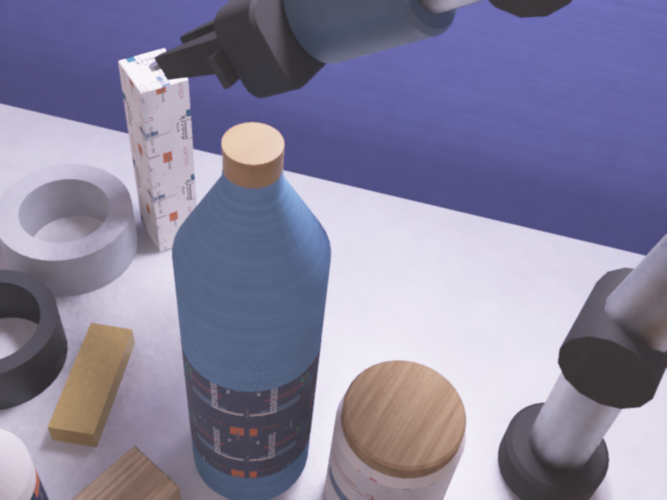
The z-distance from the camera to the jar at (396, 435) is 51.5 centimeters.
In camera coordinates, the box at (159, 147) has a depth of 65.9 centimeters.
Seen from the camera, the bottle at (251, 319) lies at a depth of 43.2 centimeters.
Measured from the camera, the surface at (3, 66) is 92.4 centimeters away.
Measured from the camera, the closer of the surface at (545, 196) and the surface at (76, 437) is the surface at (76, 437).
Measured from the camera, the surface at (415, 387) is 53.9 centimeters away.
